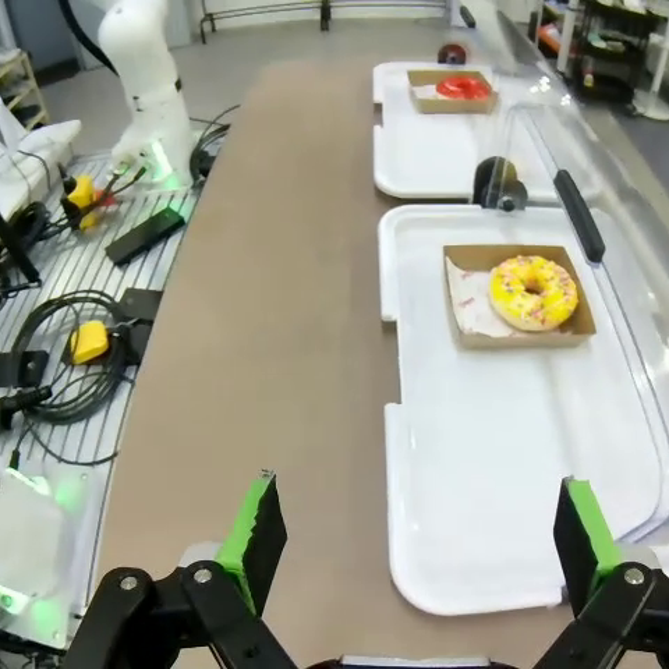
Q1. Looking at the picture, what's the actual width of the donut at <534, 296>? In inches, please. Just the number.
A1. 4

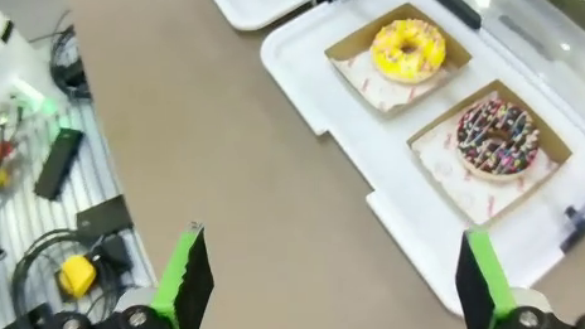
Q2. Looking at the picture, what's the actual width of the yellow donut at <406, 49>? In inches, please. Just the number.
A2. 4

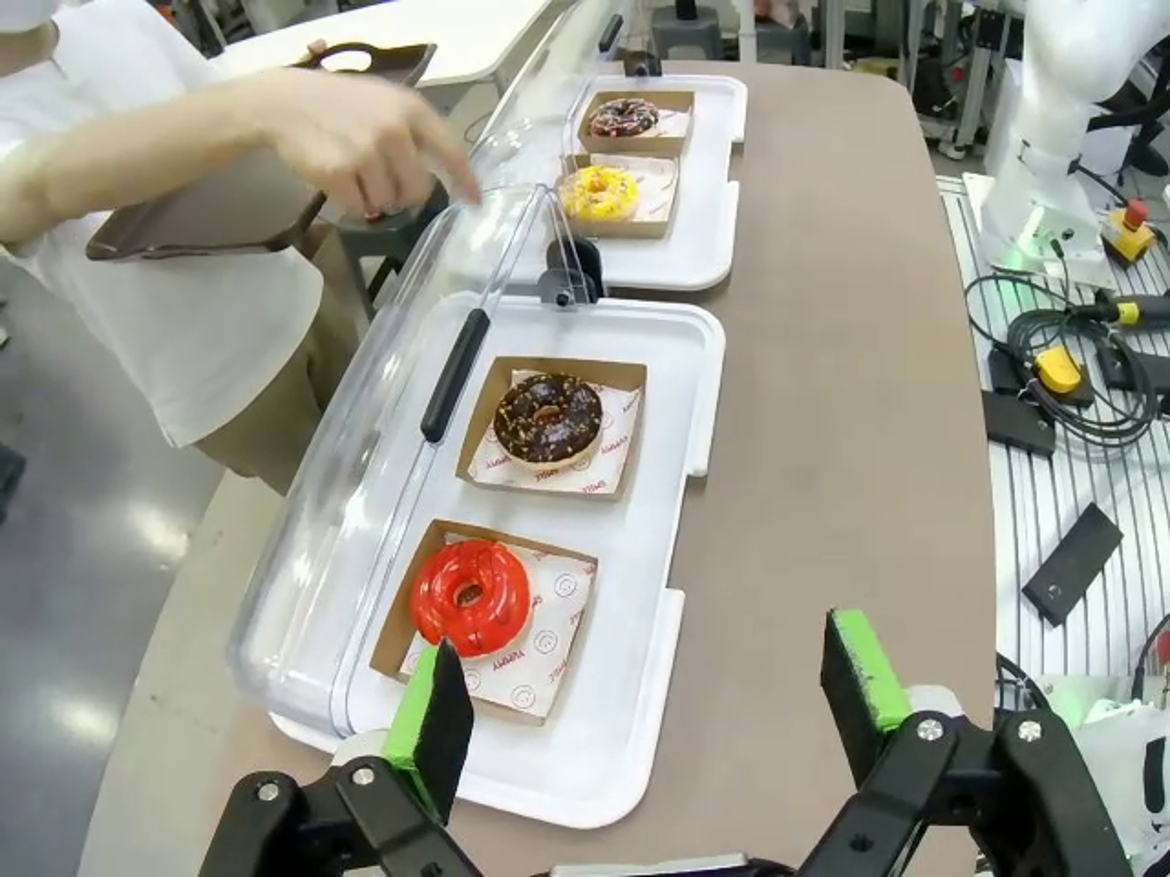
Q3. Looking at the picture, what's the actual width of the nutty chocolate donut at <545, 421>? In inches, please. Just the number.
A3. 4

